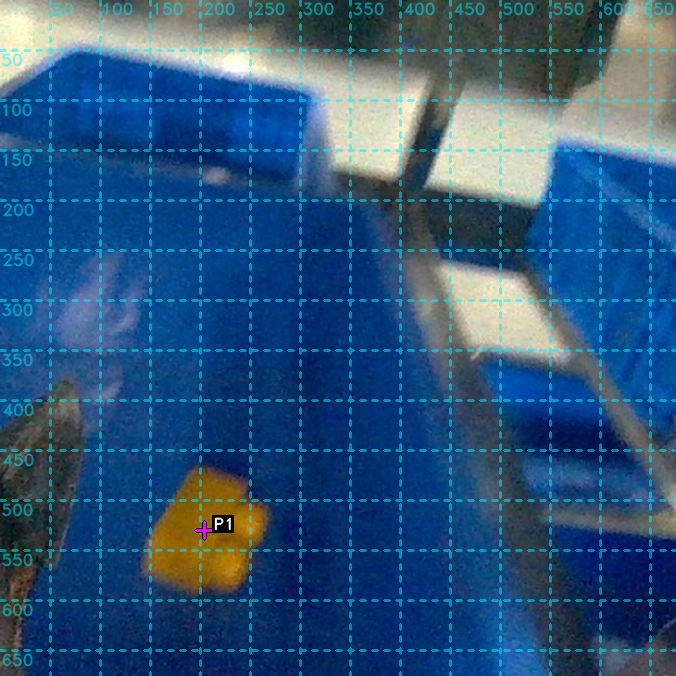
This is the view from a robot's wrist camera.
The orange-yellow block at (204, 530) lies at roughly 433 mm from the camera.
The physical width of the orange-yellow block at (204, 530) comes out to 60 mm.
